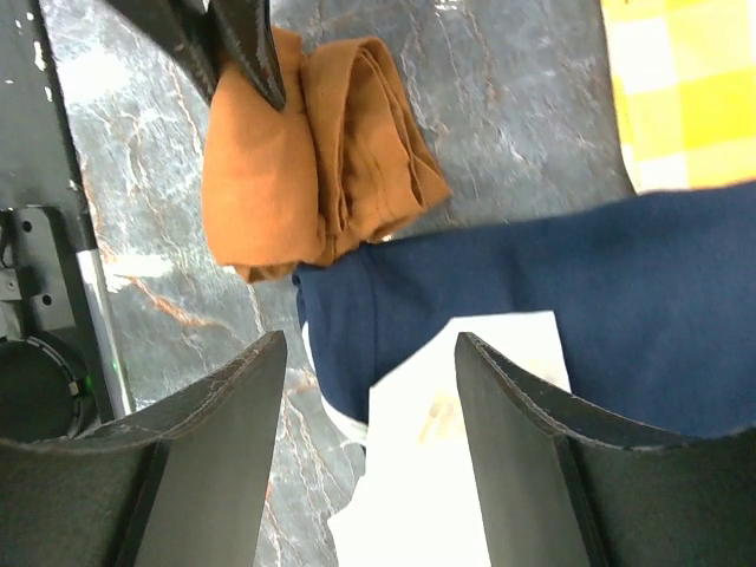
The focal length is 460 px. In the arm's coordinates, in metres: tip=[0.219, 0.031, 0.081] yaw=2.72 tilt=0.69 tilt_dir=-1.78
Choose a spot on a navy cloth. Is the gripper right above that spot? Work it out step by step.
Navy cloth: at (646, 278)
Going straight down, the gripper lands at: (391, 310)
Gap right in the picture ≈ 0.096 m
Gap up in the picture ≈ 0.019 m
Picture right, in the arm's axes = (cos(yaw), sin(yaw)) = (cos(2.72), sin(2.72)) = (-0.912, 0.409)
Picture up, in the arm's axes = (-sin(yaw), cos(yaw)) = (-0.409, -0.912)
Move = gap right * picture right + gap up * picture up = 0.096 * (-0.912, 0.409) + 0.019 * (-0.409, -0.912) = (-0.095, 0.022) m
Goal = tip + move = (0.219, 0.031) + (-0.095, 0.022) = (0.124, 0.053) m
Length of the move = sqrt((-0.095)^2 + 0.022^2) = 0.098 m
Lined up (within 0.02 m)? 0.098 >= 0.02, so no
